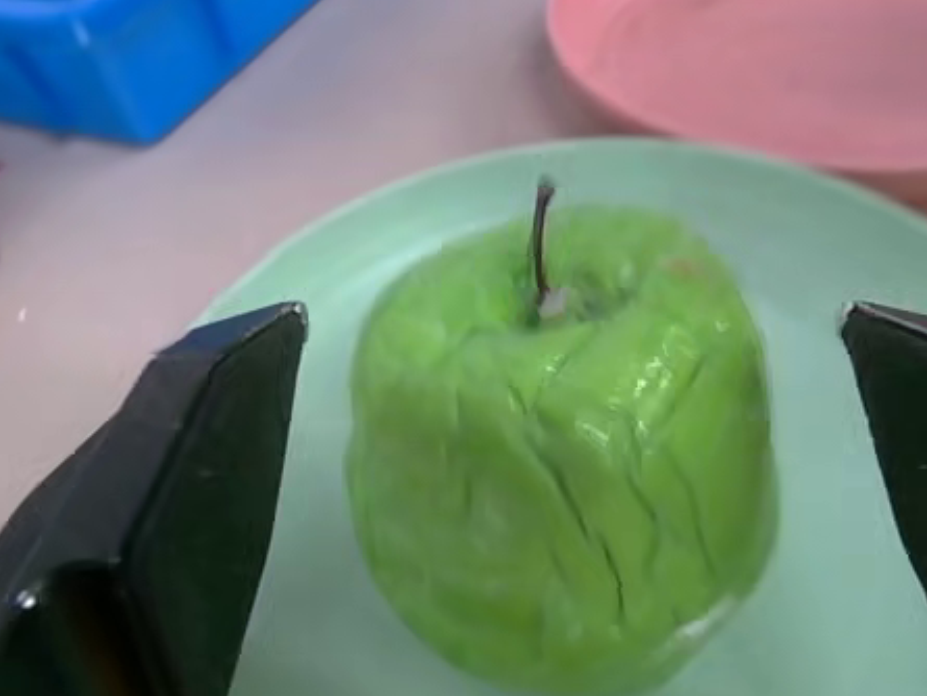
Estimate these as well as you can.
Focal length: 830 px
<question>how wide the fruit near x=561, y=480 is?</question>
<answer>~5.7cm.</answer>
